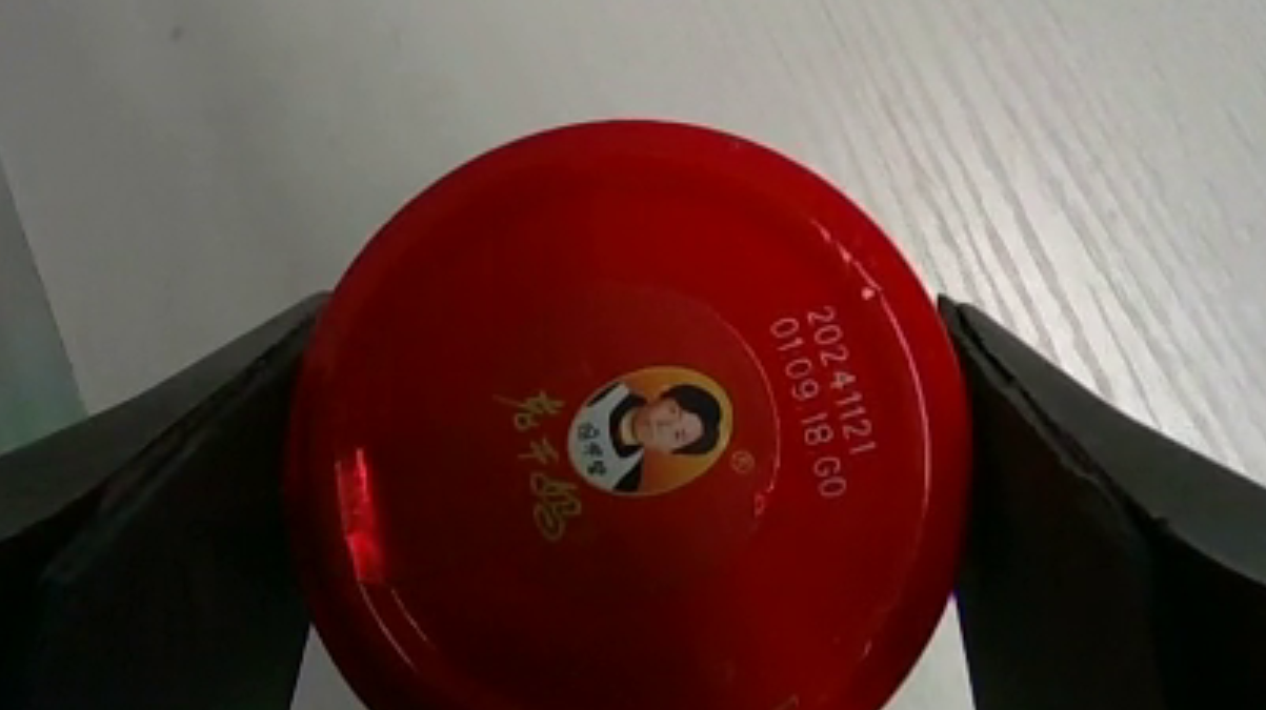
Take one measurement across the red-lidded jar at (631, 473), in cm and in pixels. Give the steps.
Real span ~ 6.3 cm
Opposite edges: (288, 473), (967, 473)
Span in the image = 967 - 288 = 679 px
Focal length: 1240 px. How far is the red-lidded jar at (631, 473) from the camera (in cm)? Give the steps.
Distance = focal length * real span / span in the image = 1240 * 6.3 / 679 = 11.5 cm
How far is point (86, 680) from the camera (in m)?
0.084
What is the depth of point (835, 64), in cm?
26.3
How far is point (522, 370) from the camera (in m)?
0.115
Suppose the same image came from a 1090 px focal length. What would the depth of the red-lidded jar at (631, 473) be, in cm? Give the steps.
Distance = focal length * real span / span in the image = 1090 * 6.3 / 679 = 10.1 cm
